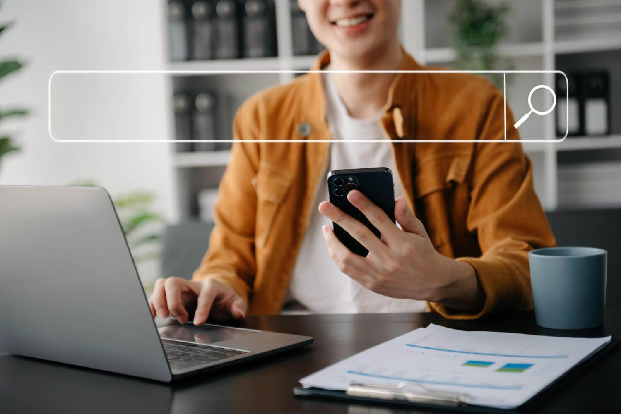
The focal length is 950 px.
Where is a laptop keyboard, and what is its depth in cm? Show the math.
Location: (195, 354)
Edges: (166, 353), (249, 351)
Apparent size = √((249 − 166)² + (353 − 351)²) = 83 px
Real size ≈ 9.9 cm
Distance = focal length × real size ÷ apparent size = 950 × 9.9 ÷ 83 = 113.3 cm
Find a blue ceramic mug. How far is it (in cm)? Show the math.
Location: (568, 287)
Edges: (563, 247), (574, 328)
Apparent size = √((574 − 563)² + (328 − 247)²) = 82 px
Real size ≈ 10.4 cm
Distance = focal length × real size ÷ apparent size = 950 × 10.4 ÷ 82 = 120.5 cm
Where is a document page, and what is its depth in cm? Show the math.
Location: (461, 364)
Edges: (300, 381), (608, 341)
Apparent size = √((608 − 300)² + (381 − 341)²) = 311 px
Real size ≈ 33.7 cm
Distance = focal length × real size ÷ apparent size = 950 × 33.7 ÷ 311 = 102.9 cm
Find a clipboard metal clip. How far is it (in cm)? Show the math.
Location: (408, 394)
Edges: (347, 388), (469, 399)
Apparent size = √((469 − 347)² + (399 − 388)²) = 122 px
Real size ≈ 12.2 cm
Distance = focal length × real size ÷ apparent size = 950 × 12.2 ÷ 122 = 95.0 cm
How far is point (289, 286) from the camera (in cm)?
176.5
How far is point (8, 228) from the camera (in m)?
1.087
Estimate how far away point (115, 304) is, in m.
1.034
